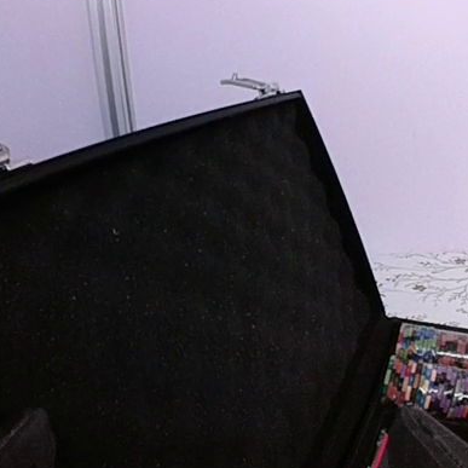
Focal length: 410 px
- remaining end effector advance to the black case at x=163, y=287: 6.7 cm
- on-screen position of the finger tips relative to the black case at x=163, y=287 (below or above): below
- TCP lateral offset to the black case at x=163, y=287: left by 2.2 cm
